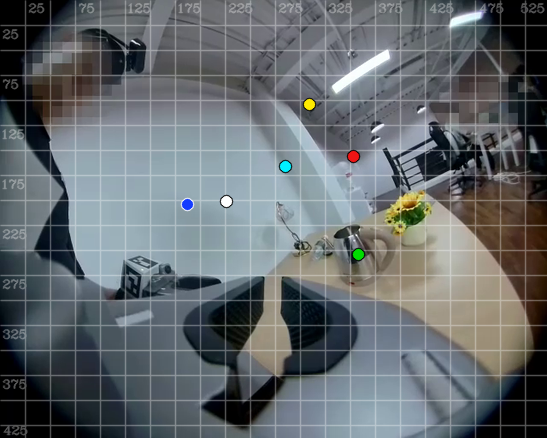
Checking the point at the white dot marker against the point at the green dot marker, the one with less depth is the point at the green dot marker.
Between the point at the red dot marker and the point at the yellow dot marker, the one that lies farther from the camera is the point at the red dot marker.
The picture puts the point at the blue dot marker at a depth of 65.3 cm.
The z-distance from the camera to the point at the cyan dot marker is 137.5 cm.
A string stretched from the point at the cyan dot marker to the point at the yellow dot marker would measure 237.5 cm.
